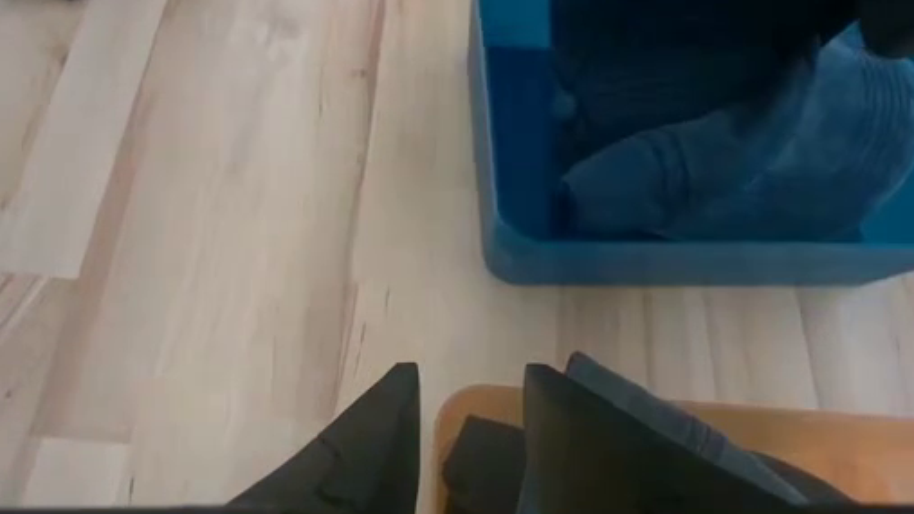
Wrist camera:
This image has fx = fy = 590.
Relative to the gripper, is the blue bin at 714,257 on the left? (Y/N)
N
remaining gripper advance to the blue bin at 714,257?
about 18.1 centimeters
